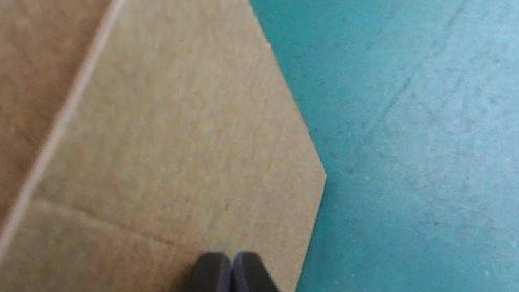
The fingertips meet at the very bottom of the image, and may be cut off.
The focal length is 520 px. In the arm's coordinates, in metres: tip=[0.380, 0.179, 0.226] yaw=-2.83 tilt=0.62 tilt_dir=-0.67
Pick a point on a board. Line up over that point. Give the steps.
Board: at (99, 156)
Where the gripper would land: (332, 261)
Error right in the picture ≈ -0.002 m
Error up in the picture ≈ 0.025 m
Picture right, in the arm's axes = (cos(yaw), sin(yaw)) = (cos(-2.83), sin(-2.83)) = (-0.952, -0.307)
Picture up, in the arm's axes = (-sin(yaw), cos(yaw)) = (0.307, -0.952)
Move = error right × picture right + error up × picture up = -0.002 × (-0.952, -0.307) + 0.025 × (0.307, -0.952) = (0.010, -0.023) m
New position = tip + move = (0.380, 0.179) + (0.010, -0.023) = (0.390, 0.156) m
Length of the move = √(0.010² + (-0.023)²) = 0.025 m
Lined up to begin with (within 0.02 m)? 0.025 ≥ 0.02, so no
